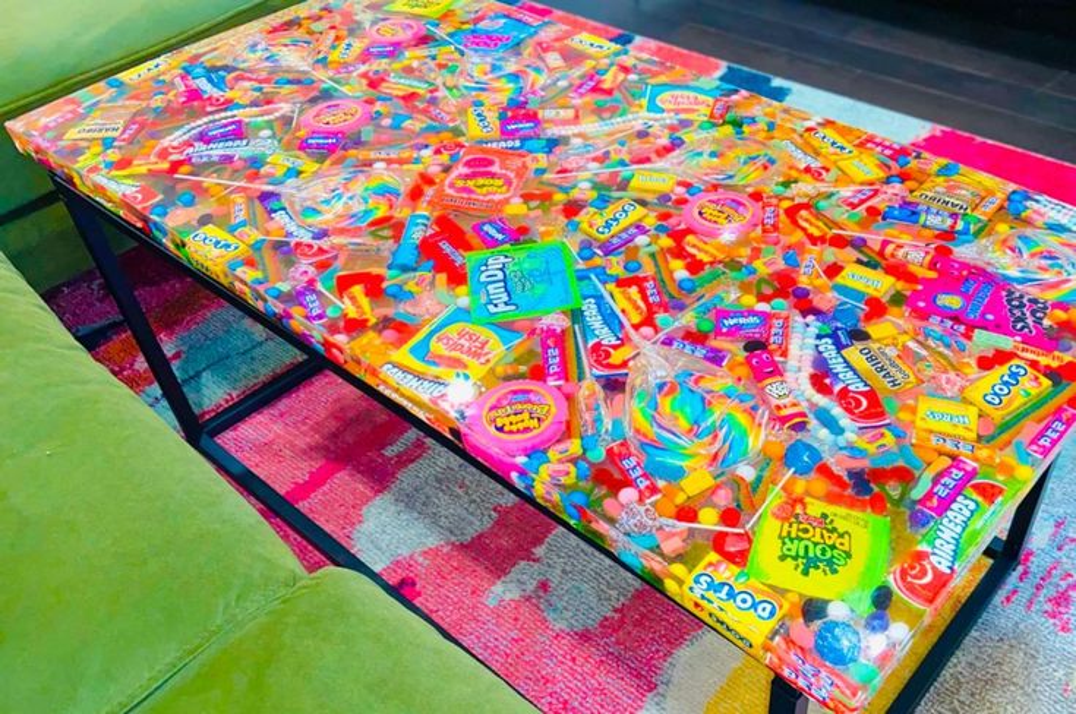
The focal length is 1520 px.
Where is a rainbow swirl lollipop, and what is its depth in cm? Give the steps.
Location: (693, 425)
Endpoints: (630, 426), (757, 425)
Size in the image = √((757 − 630)² + (426 − 425)²) = 127 px
Physical size ≈ 9.5 cm
Distance from the camera = focal length × physical size ÷ size in the image = 1520 × 9.5 ÷ 127 = 113.7 cm
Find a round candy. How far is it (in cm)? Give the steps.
Location: (516, 420)
Endpoints: (464, 438), (567, 403)
Size in the image = √((567 − 464)² + (438 − 403)²) = 109 px
Physical size ≈ 8.1 cm
Distance from the camera = focal length × physical size ÷ size in the image = 1520 × 8.1 ÷ 109 = 113.0 cm
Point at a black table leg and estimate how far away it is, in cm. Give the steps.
Location: (129, 309)
Endpoints: (53, 180), (196, 441)
Size in the image = √((196 − 53)² + (441 − 180)²) = 298 px
Physical size ≈ 31.1 cm
Distance from the camera = focal length × physical size ÷ size in the image = 1520 × 31.1 ÷ 298 = 158.6 cm
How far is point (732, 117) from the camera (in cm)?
143.0
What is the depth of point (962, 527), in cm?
104.2
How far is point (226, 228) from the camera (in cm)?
133.5
